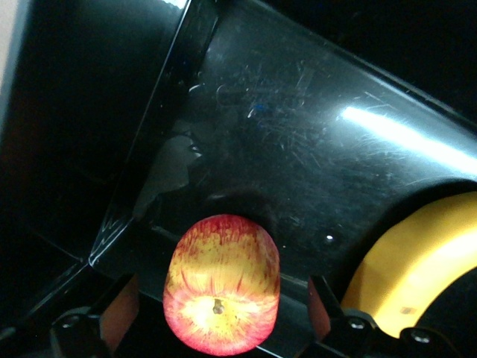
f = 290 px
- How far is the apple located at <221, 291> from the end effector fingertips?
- It's 2.4 centimeters.
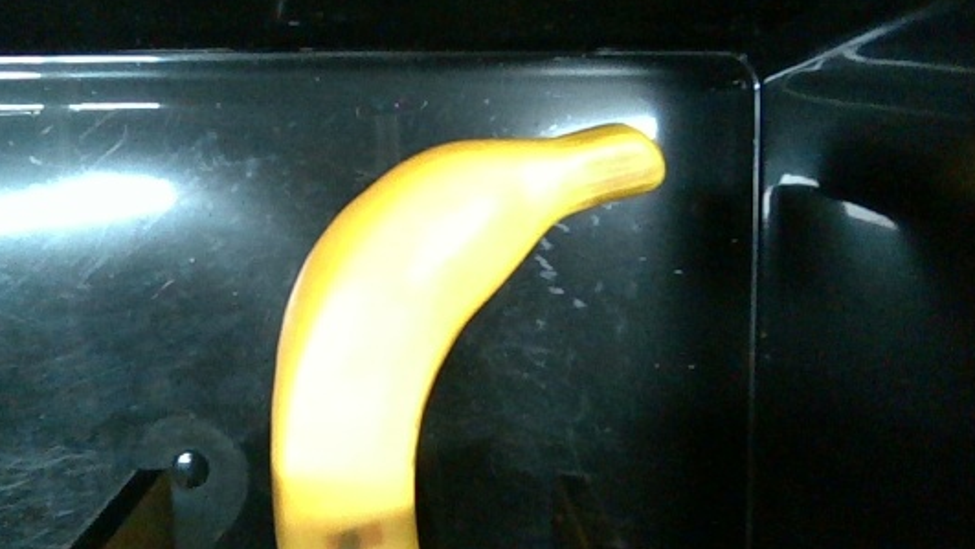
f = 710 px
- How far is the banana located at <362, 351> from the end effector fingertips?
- It's 4.5 centimeters.
